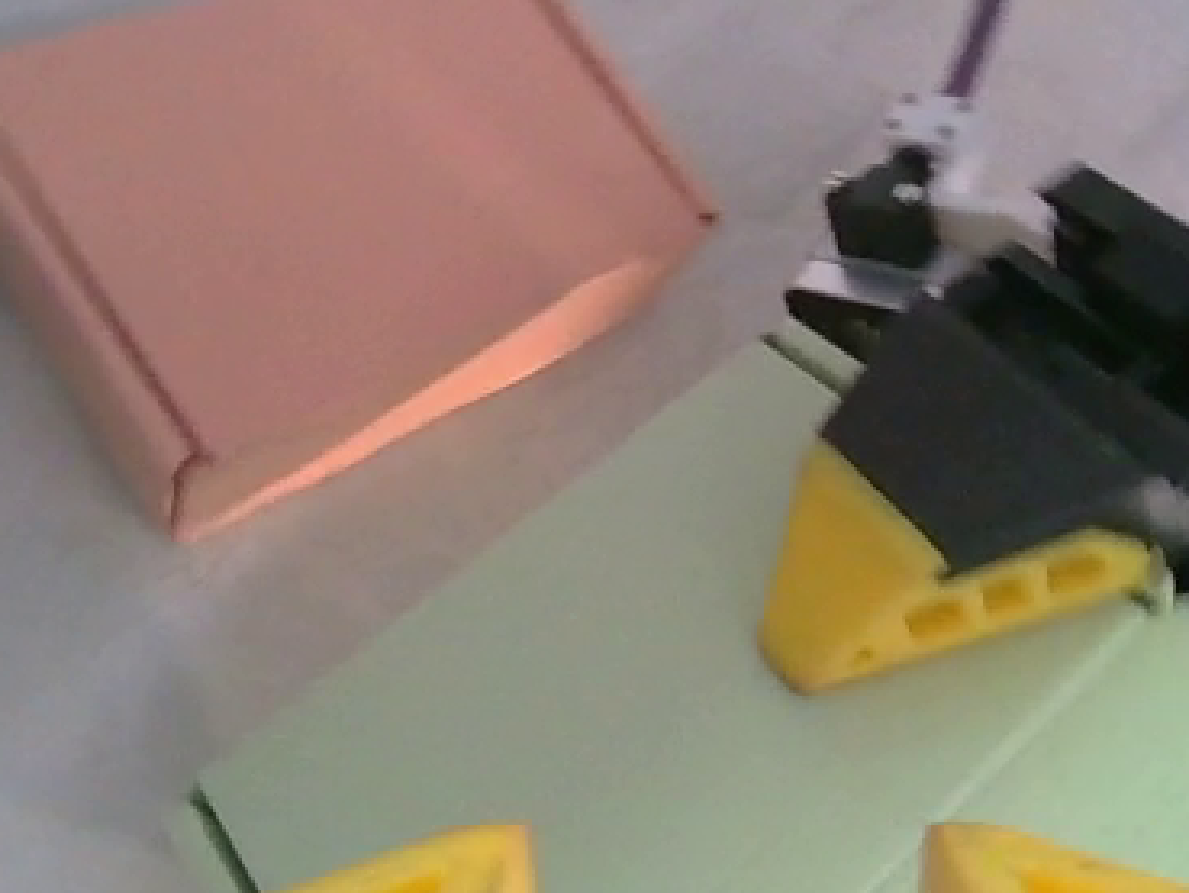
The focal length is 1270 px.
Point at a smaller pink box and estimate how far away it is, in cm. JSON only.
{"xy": [291, 217], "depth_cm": 27.6}
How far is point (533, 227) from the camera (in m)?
0.303
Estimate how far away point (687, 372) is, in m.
0.358
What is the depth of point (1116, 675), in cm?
20.8
